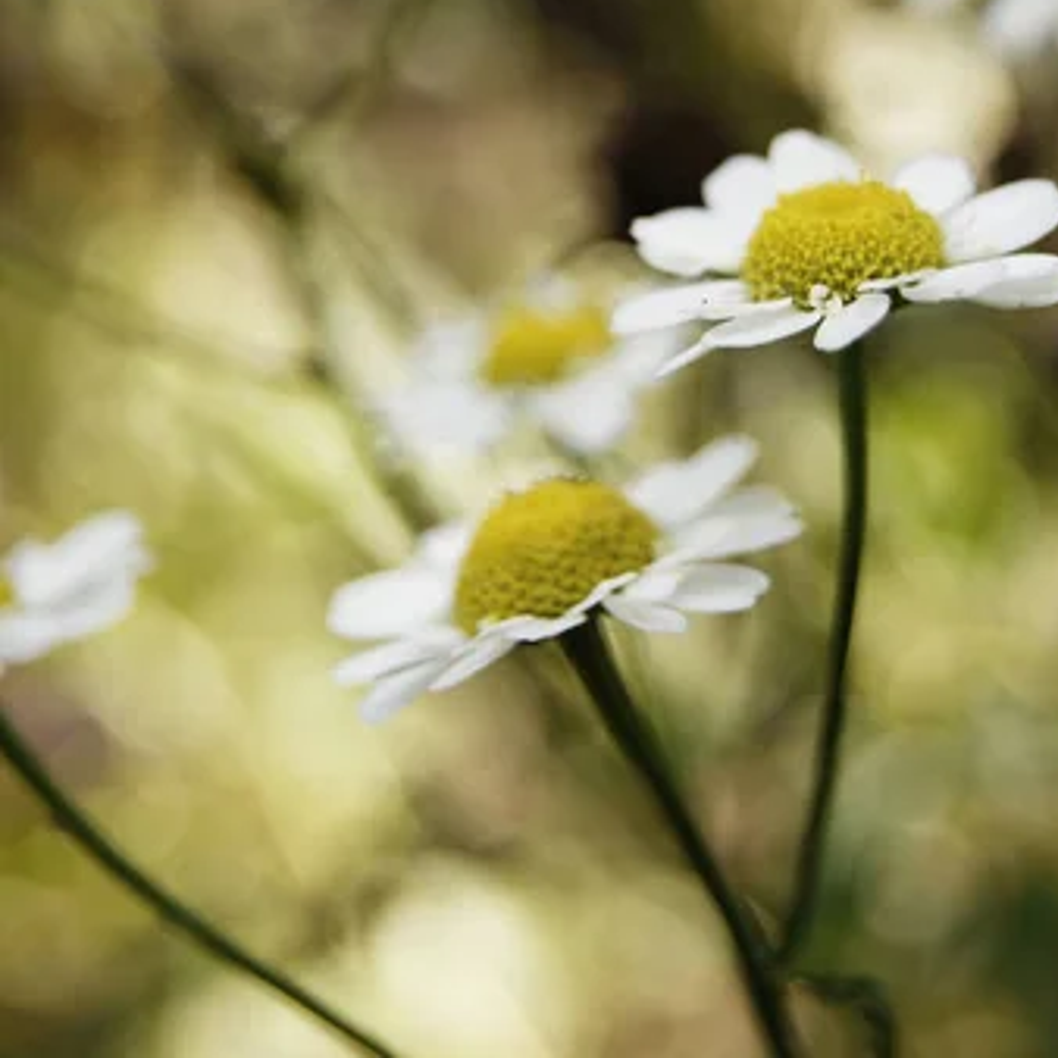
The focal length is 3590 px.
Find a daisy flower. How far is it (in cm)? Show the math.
Location: (561, 571)
Endpoints: (349, 640), (787, 502)
Span in pixels = √((787 − 349)² + (640 − 502)²) = 459 px
Actual span ≈ 2.1 cm
Depth = focal length × actual span / span in pixels = 3590 × 2.1 / 459 = 16.4 cm
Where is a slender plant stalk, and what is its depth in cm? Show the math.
Location: (837, 649)
Endpoints: (787, 956), (862, 342)
Span in pixels = √((862 − 787)² + (956 − 342)²) = 619 px
Actual span ≈ 2.7 cm
Depth = focal length × actual span / span in pixels = 3590 × 2.7 / 619 = 15.7 cm
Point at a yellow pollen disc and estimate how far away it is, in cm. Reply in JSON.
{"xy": [837, 242], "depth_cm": 16.1}
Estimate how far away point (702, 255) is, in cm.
16.8
